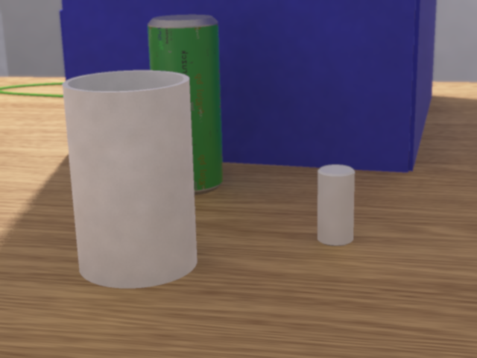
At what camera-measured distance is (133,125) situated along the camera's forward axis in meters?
0.413

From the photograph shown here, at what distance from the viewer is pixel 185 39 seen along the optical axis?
56.0cm

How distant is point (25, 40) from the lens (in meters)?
4.344

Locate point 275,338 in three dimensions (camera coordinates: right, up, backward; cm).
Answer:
(1.8, -7.9, -38.1)

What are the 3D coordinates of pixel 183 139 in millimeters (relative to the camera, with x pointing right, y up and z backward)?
(-31, 22, -436)

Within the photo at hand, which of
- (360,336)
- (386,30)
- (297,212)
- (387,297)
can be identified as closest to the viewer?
(360,336)

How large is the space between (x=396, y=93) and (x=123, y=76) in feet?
0.826

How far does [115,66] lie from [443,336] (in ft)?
1.365

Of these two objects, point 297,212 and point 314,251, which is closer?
point 314,251

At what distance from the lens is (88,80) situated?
0.461 meters

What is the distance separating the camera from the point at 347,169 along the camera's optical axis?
487 mm

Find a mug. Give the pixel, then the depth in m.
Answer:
[132, 176], 0.421 m

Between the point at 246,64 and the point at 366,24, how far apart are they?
10.6 cm

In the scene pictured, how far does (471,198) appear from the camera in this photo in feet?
1.894

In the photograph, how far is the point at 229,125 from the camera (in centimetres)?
67.6

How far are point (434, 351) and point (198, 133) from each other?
0.276 meters

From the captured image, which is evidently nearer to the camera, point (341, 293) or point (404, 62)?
point (341, 293)

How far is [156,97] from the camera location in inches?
16.29
